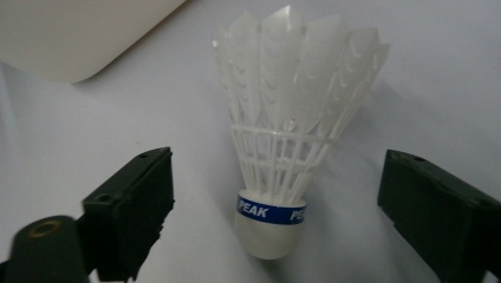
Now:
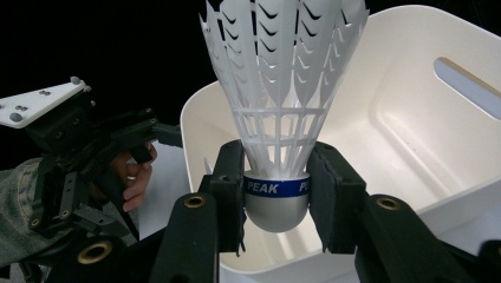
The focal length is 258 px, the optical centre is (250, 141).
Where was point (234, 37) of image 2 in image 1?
moved
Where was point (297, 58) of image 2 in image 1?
moved
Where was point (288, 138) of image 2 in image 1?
moved
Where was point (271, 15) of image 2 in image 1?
moved
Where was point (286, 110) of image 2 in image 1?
moved
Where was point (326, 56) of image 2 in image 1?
moved
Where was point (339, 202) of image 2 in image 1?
on the gripper
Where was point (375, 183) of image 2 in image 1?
out of view
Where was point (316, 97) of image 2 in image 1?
moved
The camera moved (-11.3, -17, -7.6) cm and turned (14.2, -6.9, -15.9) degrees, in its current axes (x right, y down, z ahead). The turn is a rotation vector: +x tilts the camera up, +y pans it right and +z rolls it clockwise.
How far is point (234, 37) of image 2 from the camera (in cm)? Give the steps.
Same point in image 1: it moved, so can't triangulate
Estimated depth ≈ 6.4 cm
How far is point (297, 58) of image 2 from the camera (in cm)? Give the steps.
Same point in image 1: it moved, so can't triangulate
Estimated depth ≈ 6.6 cm
